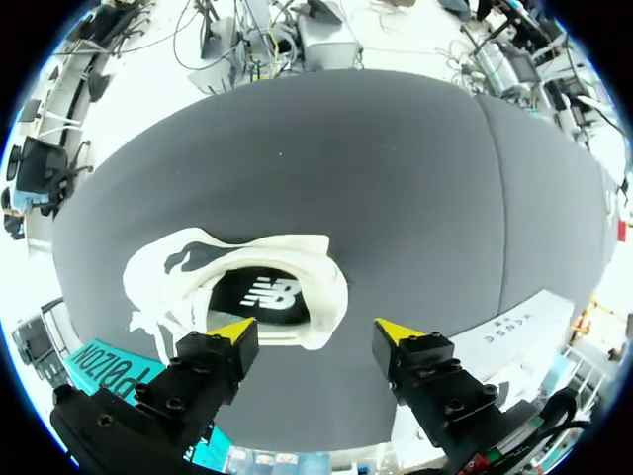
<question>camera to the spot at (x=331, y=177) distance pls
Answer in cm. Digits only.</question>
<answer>21.7</answer>
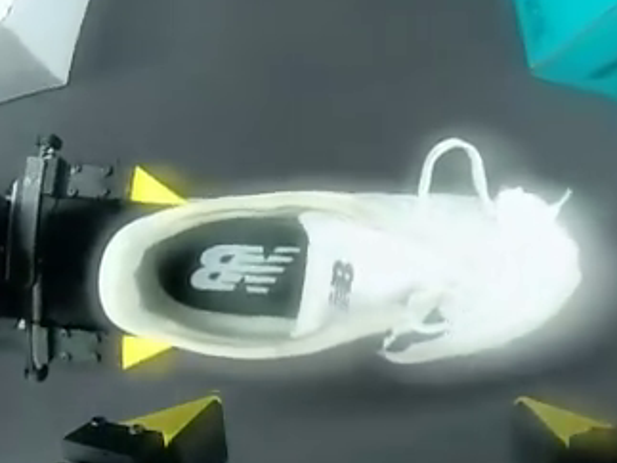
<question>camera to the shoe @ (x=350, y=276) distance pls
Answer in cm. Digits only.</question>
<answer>16.1</answer>
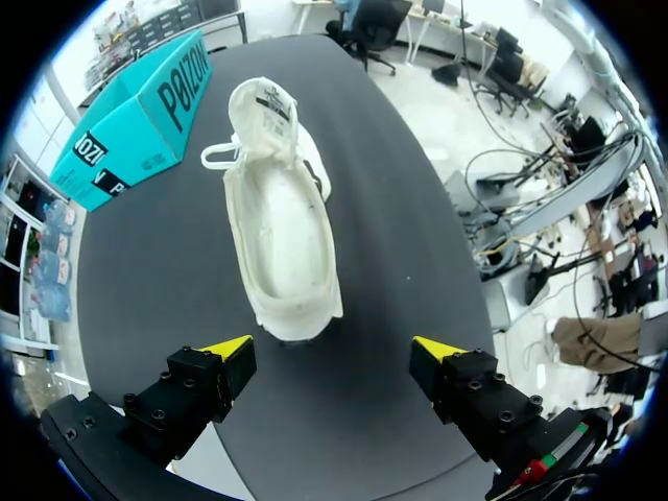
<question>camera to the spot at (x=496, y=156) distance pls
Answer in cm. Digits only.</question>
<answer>146.3</answer>
